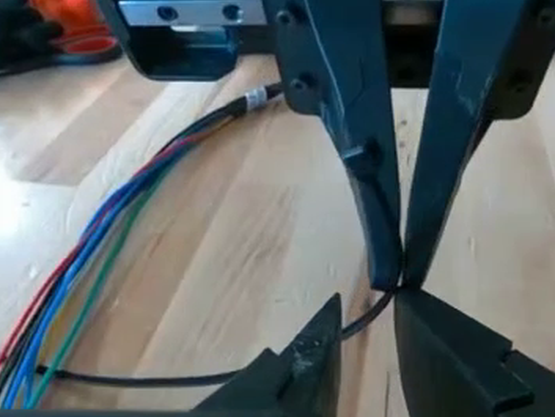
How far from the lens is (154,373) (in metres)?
0.199

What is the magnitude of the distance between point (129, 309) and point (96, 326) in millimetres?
15

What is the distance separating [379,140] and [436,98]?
0.015 meters

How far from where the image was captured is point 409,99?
0.356m

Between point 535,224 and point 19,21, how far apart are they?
1.376ft

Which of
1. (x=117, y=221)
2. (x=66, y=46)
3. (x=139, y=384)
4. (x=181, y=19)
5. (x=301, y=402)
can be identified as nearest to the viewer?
(x=301, y=402)

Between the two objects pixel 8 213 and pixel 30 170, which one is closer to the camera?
pixel 8 213

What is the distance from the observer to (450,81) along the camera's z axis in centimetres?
10.4

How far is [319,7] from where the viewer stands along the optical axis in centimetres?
10.8

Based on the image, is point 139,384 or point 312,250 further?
point 312,250

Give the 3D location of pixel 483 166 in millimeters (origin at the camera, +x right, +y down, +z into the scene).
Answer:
(120, -25, 287)

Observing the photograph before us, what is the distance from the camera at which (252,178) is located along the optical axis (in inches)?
11.58

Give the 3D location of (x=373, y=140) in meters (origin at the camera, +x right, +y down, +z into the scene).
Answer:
(0.020, -0.014, 0.106)

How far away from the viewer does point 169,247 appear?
0.837ft

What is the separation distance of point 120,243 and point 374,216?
7.31 inches

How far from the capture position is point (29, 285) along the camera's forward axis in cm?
24.3

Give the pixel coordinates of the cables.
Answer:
(132, 205)

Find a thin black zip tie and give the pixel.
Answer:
[132,380]

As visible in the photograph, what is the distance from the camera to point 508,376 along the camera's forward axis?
63mm
